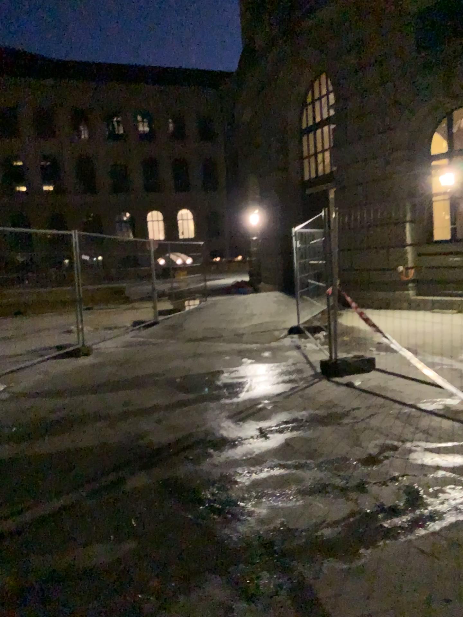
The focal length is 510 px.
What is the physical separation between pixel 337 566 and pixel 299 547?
22 cm

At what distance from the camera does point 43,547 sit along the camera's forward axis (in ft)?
8.44

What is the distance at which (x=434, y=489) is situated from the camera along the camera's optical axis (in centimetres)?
303

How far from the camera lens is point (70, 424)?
4.47 meters

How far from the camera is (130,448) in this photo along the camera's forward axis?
3891 mm

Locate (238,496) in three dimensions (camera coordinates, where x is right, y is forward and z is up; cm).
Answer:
(5, 305, -116)

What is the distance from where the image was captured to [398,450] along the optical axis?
11.8 ft

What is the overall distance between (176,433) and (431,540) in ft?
7.20

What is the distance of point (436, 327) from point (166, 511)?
3.10 m

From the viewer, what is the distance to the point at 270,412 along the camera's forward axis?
181 inches

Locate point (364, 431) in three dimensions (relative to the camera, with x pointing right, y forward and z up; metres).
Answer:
(1.04, 4.00, -1.01)

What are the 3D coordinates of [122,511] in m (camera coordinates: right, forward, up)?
(-0.61, 2.93, -1.19)

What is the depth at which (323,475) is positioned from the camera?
329cm

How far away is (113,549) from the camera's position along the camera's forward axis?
2533 millimetres

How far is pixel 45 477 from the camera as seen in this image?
3.43 metres
